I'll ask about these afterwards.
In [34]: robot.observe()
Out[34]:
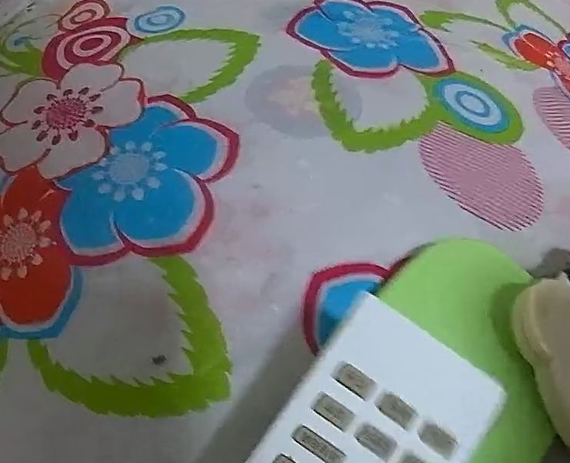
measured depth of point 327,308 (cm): 14.3
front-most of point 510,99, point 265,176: point 265,176
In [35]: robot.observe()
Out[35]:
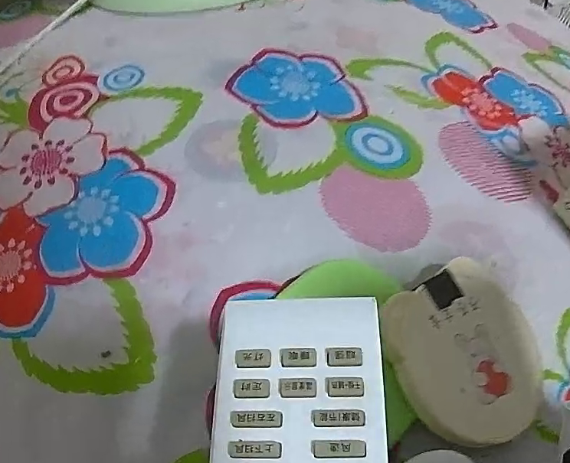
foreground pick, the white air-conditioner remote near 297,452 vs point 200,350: white air-conditioner remote near 297,452
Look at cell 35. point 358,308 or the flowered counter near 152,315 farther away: flowered counter near 152,315
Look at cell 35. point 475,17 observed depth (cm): 39.0
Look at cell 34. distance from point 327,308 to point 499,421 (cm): 6.3
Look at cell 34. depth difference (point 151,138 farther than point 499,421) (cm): 5.8
